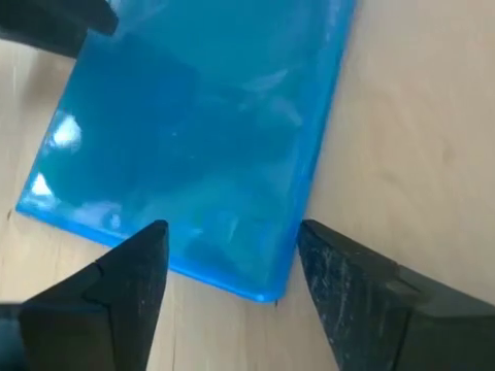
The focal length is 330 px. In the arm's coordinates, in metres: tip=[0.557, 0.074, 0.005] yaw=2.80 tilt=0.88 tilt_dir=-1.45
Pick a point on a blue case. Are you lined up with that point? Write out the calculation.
Blue case: at (184, 138)
Going straight down, the gripper lands at: (242, 245)
Offset right in the picture: about -0.020 m
Offset up in the picture: about 0.043 m
Picture right, in the arm's axes = (cos(yaw), sin(yaw)) = (cos(2.80), sin(2.80)) = (-0.942, 0.335)
Picture up, in the arm's axes = (-sin(yaw), cos(yaw)) = (-0.335, -0.942)
Move = offset right * picture right + offset up * picture up = -0.020 * (-0.942, 0.335) + 0.043 * (-0.335, -0.942) = (0.004, -0.047) m
Target = tip + move = (0.557, 0.074) + (0.004, -0.047) = (0.561, 0.027) m
Length of the move = sqrt(0.004^2 + (-0.047)^2) = 0.047 m
Lined up (within 0.02 m)? 0.047 >= 0.02, so no
